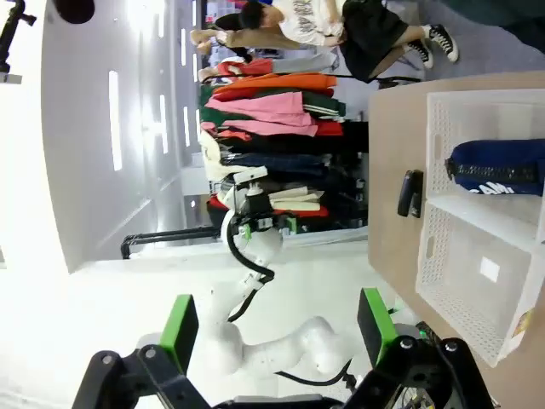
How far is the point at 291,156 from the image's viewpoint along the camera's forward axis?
1.840 metres

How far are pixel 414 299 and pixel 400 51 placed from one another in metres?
1.501

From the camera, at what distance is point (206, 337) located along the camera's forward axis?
865 mm

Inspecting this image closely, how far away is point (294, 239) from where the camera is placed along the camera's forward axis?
2258mm

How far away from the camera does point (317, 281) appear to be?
2021 mm

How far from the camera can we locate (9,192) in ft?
5.064

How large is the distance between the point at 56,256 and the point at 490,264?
2.261 meters

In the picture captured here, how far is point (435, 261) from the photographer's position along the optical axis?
1.999ft

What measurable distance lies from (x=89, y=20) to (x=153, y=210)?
2426mm

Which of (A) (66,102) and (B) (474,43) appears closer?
(B) (474,43)

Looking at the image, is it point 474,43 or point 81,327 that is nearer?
point 474,43

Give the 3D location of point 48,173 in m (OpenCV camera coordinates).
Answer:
(-1.449, -0.238, 1.588)

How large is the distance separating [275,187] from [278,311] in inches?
33.13

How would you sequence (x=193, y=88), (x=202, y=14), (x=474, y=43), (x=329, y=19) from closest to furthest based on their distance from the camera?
(x=474, y=43) < (x=329, y=19) < (x=202, y=14) < (x=193, y=88)

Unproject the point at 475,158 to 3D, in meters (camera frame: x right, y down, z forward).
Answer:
(0.320, -0.084, 0.420)

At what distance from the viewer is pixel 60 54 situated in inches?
62.31

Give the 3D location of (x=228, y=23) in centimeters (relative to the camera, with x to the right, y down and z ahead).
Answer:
(-44.5, -175.1, 250.3)

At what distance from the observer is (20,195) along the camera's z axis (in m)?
1.564

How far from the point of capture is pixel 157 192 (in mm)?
3984

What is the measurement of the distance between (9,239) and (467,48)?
3.142 meters

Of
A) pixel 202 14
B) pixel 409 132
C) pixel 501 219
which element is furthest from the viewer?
pixel 202 14

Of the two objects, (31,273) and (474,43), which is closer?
(474,43)

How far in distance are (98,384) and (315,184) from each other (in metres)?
1.954
